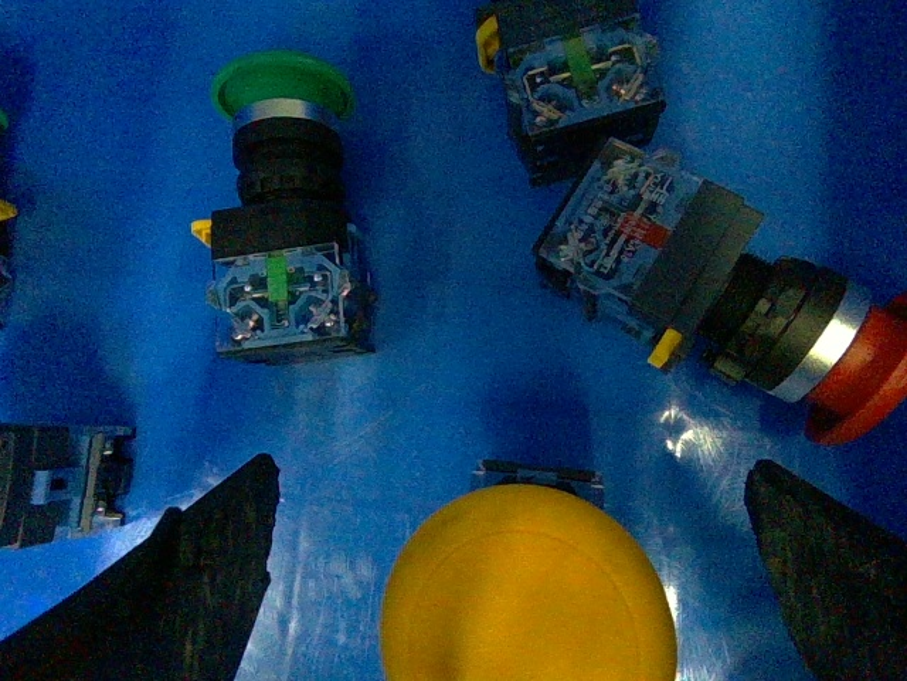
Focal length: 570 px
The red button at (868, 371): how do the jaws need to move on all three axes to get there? right: 7.2 centimetres, up: 1.1 centimetres, forward: 1.5 centimetres
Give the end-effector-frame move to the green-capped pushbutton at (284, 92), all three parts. left: 5.3 centimetres, up: 5.4 centimetres, forward: 8.2 centimetres
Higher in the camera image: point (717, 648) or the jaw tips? the jaw tips
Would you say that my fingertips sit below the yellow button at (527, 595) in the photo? no
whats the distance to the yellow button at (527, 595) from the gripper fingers 3.2 centimetres
